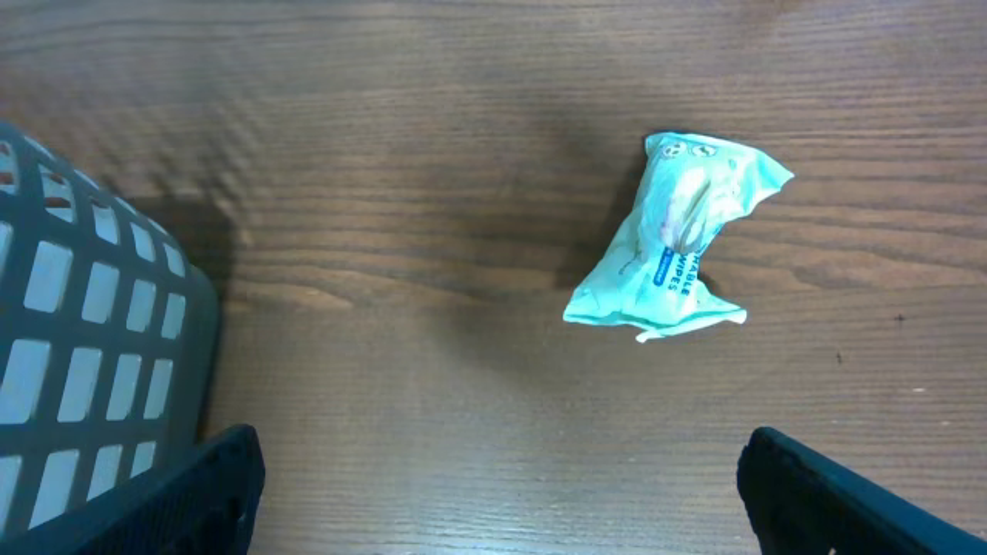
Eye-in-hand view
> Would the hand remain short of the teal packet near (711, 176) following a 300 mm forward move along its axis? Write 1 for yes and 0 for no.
0
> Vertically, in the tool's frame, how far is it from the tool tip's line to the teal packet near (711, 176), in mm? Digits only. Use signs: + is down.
-11
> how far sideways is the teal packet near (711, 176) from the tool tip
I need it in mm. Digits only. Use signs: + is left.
-104
